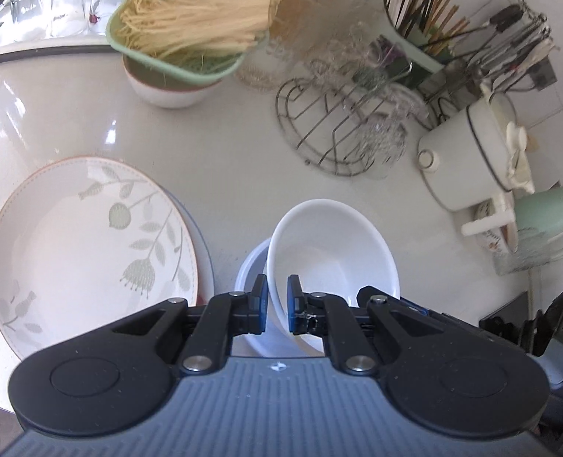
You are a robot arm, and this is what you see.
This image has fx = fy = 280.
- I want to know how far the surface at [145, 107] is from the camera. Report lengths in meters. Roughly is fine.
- 0.26 m
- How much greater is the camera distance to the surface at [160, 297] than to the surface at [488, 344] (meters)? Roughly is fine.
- 0.14 m
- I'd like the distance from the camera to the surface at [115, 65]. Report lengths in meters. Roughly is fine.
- 0.26 m
